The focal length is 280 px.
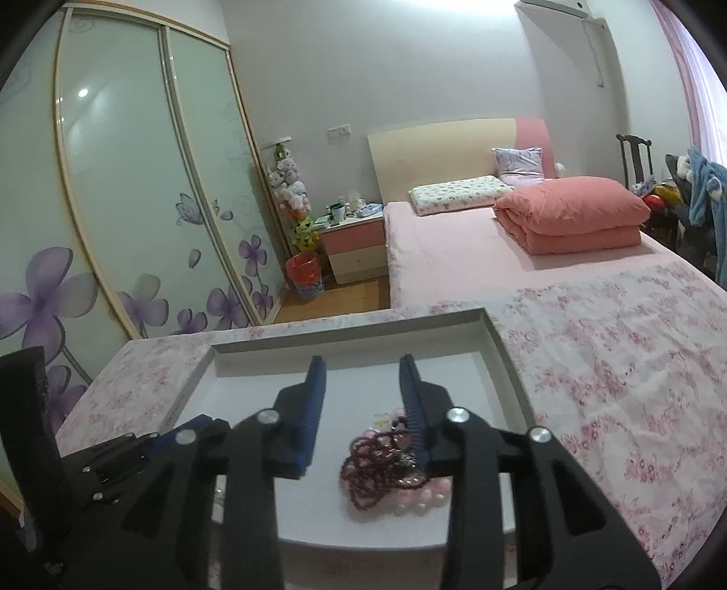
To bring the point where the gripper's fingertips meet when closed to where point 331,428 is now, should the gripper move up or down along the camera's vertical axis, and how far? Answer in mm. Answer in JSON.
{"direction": "down", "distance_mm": 78}

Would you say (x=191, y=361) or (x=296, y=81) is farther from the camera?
(x=296, y=81)

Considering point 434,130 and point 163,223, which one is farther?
point 434,130

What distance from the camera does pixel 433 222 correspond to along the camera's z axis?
1525 mm

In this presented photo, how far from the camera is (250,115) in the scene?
179.8 cm

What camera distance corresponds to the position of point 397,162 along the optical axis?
1894 millimetres

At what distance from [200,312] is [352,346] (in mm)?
1248

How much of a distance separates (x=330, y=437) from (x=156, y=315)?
3.663 feet

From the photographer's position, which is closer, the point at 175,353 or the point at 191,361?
the point at 191,361

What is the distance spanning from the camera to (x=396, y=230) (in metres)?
1.542

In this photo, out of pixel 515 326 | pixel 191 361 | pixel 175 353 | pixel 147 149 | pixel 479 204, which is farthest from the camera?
pixel 479 204

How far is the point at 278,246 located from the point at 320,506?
2.207m

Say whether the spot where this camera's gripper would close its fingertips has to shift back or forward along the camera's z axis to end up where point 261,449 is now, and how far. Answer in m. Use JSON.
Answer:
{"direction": "back", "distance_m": 0.066}

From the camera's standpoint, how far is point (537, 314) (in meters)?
0.277

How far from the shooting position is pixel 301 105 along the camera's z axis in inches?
69.25

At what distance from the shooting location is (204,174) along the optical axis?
1.316 metres

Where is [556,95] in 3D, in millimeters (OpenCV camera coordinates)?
(1645, -1701, 1441)

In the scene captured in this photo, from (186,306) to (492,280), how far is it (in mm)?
1324

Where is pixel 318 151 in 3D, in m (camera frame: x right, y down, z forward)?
(-0.340, -1.127, 1.948)

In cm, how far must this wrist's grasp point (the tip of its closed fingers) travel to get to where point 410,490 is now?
9.6

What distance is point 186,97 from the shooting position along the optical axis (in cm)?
108.4

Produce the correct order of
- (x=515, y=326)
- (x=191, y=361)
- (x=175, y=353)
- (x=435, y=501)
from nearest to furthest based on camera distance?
(x=435, y=501) < (x=515, y=326) < (x=191, y=361) < (x=175, y=353)

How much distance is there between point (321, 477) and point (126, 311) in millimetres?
1061

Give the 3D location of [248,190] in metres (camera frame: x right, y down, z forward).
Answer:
(-0.826, -0.766, 1.810)

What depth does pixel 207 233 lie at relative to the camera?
1.366 metres

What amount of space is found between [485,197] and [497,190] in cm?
10.0

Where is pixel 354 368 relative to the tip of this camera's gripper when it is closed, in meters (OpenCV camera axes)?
(-0.009, 0.038, 0.152)
